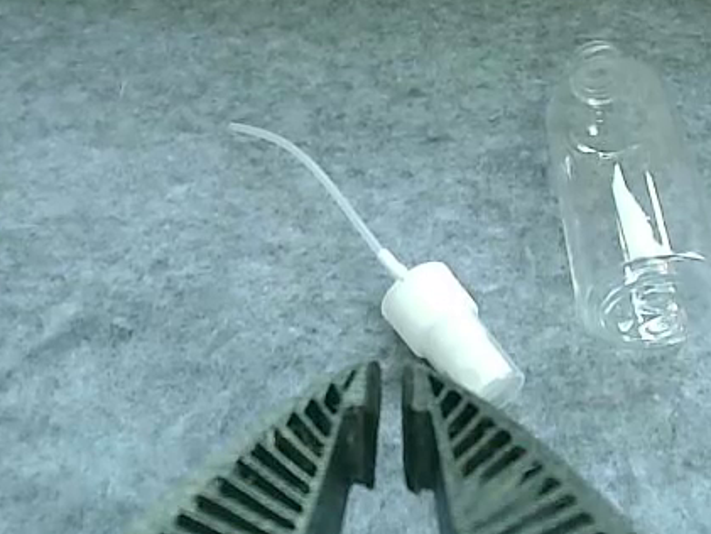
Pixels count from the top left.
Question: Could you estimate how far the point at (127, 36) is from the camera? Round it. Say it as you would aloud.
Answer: Thirty-three centimetres

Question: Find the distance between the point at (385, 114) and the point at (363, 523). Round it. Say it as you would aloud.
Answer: Fifteen centimetres

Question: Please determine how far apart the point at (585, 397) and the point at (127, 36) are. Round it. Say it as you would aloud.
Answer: Twenty-four centimetres

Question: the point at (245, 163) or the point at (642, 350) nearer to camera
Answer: The point at (642, 350)

